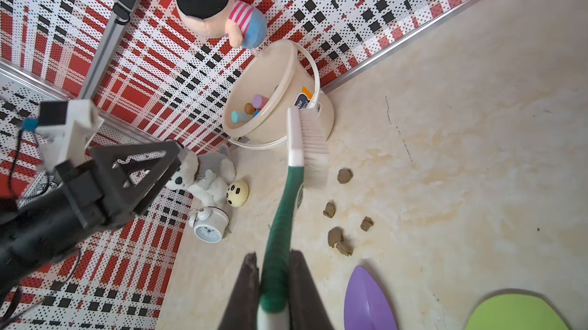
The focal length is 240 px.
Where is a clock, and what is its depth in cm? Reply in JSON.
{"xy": [209, 221], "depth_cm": 59.2}
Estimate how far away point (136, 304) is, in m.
0.71
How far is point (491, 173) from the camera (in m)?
0.29
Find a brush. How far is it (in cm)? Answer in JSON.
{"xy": [308, 148], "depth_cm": 16.3}
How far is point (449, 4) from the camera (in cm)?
47.0
